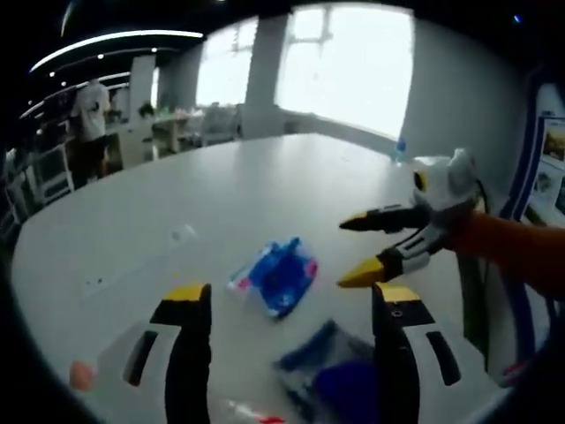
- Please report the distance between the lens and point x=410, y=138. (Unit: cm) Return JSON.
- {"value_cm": 159.0}
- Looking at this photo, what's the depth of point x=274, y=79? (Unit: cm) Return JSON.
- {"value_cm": 226.8}
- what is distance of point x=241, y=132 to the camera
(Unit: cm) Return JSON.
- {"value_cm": 115.7}
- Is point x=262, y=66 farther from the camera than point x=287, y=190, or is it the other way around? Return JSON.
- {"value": "point x=262, y=66"}
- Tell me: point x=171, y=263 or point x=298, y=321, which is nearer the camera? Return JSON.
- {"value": "point x=298, y=321"}
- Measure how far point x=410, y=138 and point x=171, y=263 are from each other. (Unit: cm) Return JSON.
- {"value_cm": 215.7}
